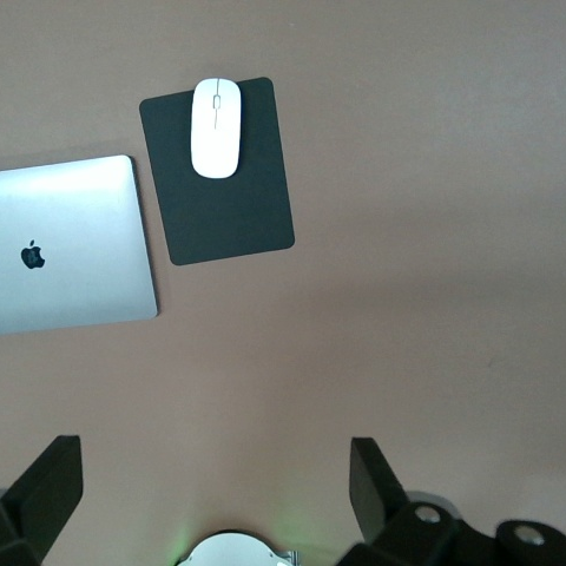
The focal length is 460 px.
> Suppose the white mouse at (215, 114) leans over sideways onto the silver laptop. Which side of the white mouse should be propped, left or right, camera's view?
(a) right
(b) left
(b) left
> Would the gripper need to open wider for the silver laptop than for the white mouse?
(a) no
(b) yes
(b) yes
> Suppose a gap were cut just big enough for the white mouse to drop through. Could the silver laptop be dropped through it?
(a) no
(b) yes
(a) no
> If we want the white mouse and the silver laptop less likely to touch, which way should the white mouse be nudged sideways in the picture, left or right?
(a) right
(b) left
(a) right
> If a gradient fades the image to black at its bottom edge, which of the white mouse or the silver laptop would be dimmed more?
(a) the silver laptop
(b) the white mouse
(a) the silver laptop
